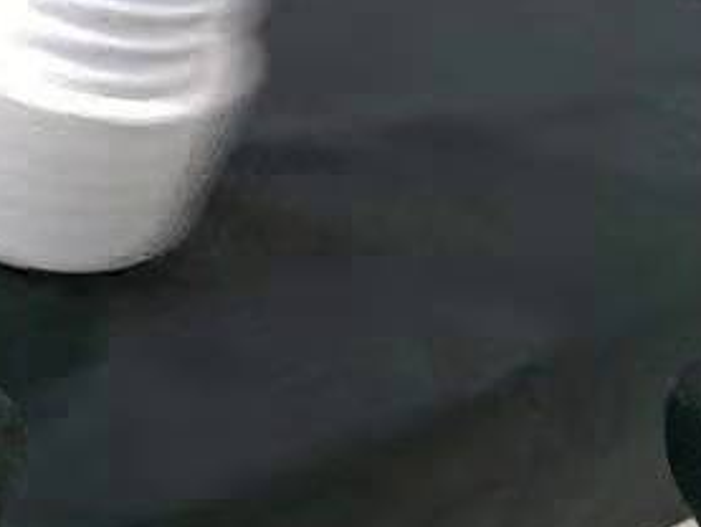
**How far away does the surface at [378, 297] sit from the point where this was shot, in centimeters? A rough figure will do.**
Roughly 25 centimeters

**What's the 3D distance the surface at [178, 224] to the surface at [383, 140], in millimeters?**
Roughly 89 millimeters

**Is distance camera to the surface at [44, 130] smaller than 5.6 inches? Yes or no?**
No

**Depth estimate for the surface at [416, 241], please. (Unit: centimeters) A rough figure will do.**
Roughly 27 centimeters

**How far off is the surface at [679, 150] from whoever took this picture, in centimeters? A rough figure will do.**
Roughly 38 centimeters

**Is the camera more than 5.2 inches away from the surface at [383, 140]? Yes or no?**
Yes

